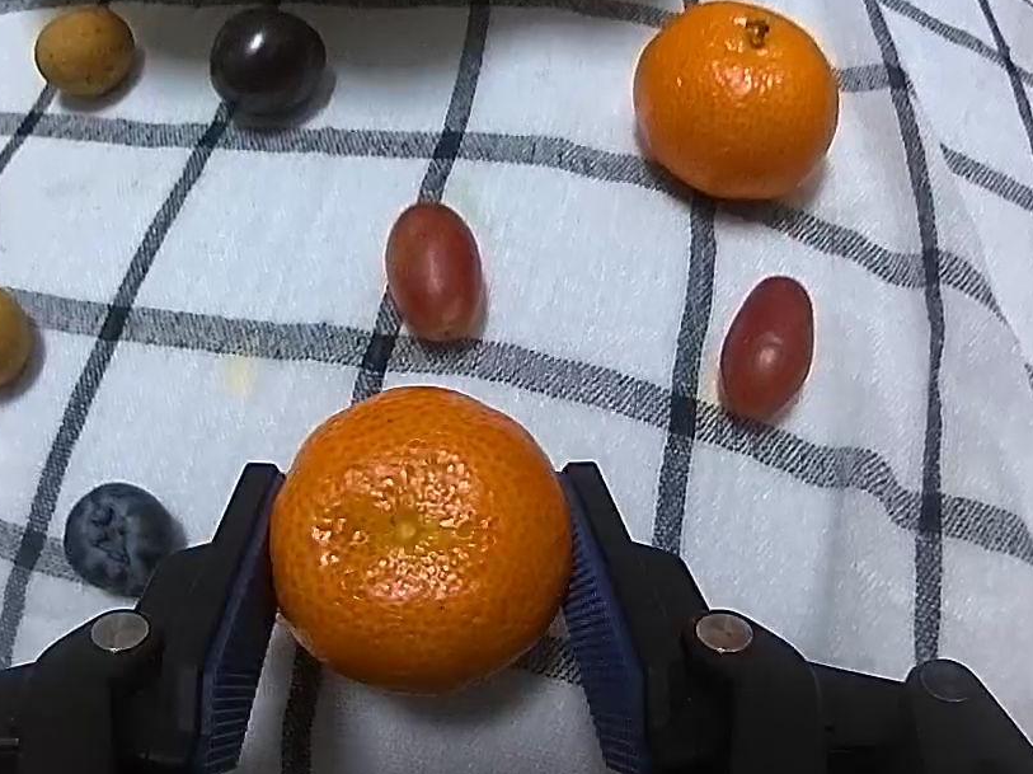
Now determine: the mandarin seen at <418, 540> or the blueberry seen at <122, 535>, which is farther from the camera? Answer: the blueberry
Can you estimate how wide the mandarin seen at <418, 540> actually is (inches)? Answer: approx. 1.5 in
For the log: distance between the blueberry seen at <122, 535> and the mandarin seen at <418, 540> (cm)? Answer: approx. 6.9 cm
